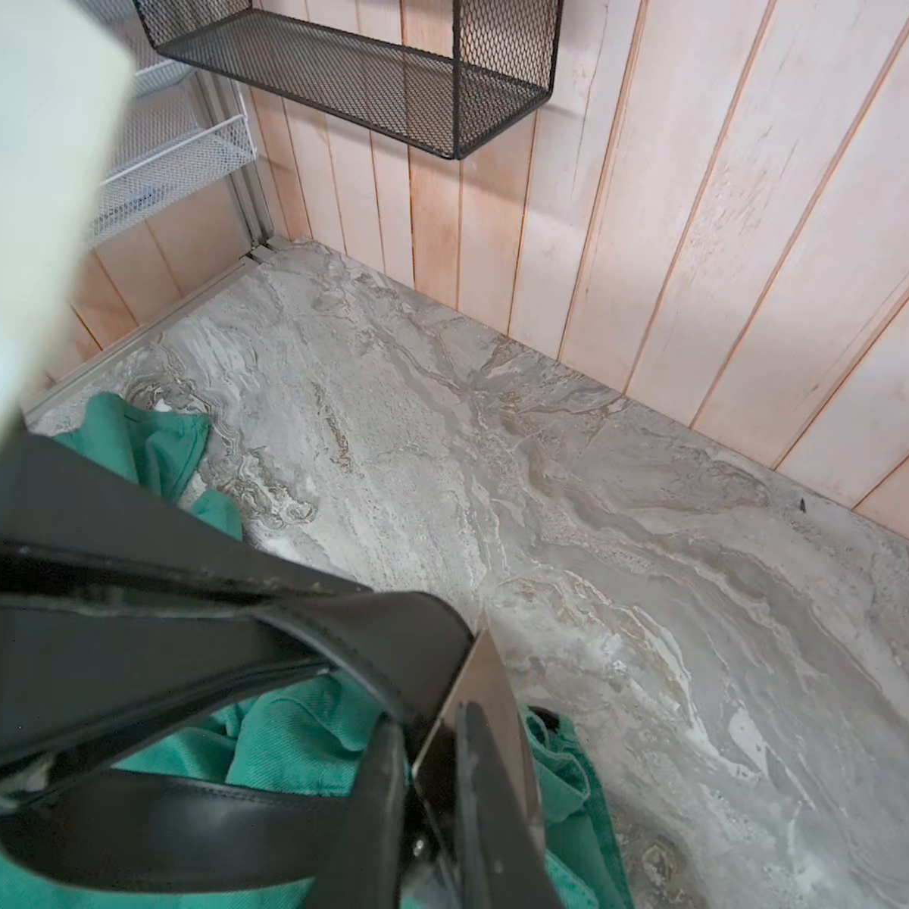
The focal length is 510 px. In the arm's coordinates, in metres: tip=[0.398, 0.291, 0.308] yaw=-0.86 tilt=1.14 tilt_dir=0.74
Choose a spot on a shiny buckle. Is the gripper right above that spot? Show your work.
Shiny buckle: pixel (475, 707)
Spot straight below the gripper: (465, 842)
Offset right in the image ≈ 0.006 m
Offset up in the image ≈ 0.003 m
Image right, in the arm's axes = (cos(yaw), sin(yaw)) = (cos(-0.86), sin(-0.86)) = (0.652, -0.758)
Image up, in the arm's axes = (-sin(yaw), cos(yaw)) = (0.758, 0.652)
Move = offset right * image right + offset up * image up = 0.006 * (0.652, -0.758) + 0.003 * (0.758, 0.652) = (0.006, -0.003) m
Target = tip + move = (0.398, 0.291) + (0.006, -0.003) = (0.404, 0.288) m
Length of the move = sqrt(0.006^2 + (-0.003)^2) = 0.007 m
Lined up (within 0.02 m)? 0.007 < 0.02, so yes
